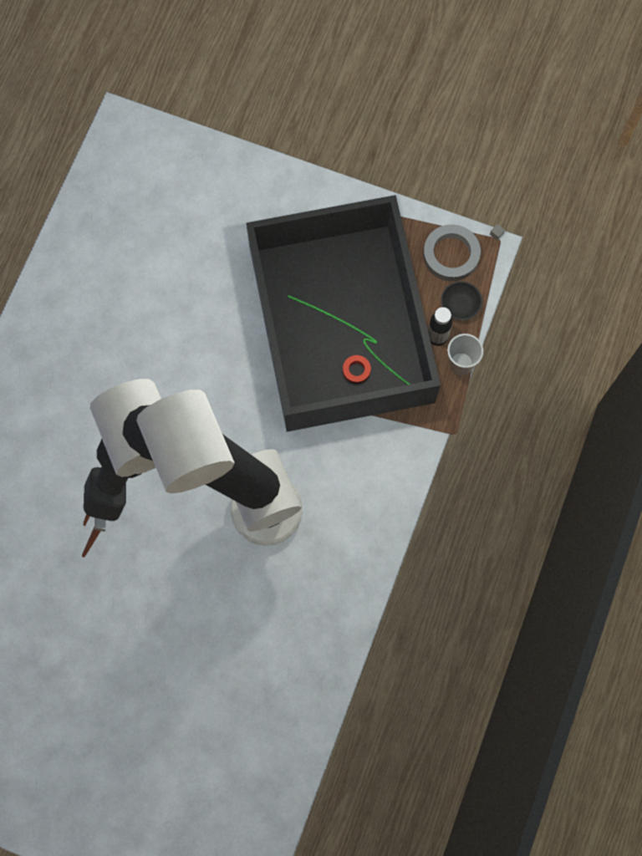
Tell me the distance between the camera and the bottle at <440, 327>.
8.3 ft.
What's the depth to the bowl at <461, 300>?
8.7 ft.
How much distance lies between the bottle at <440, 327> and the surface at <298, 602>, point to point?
1.9 ft.
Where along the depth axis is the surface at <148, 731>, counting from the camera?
8.0 ft.
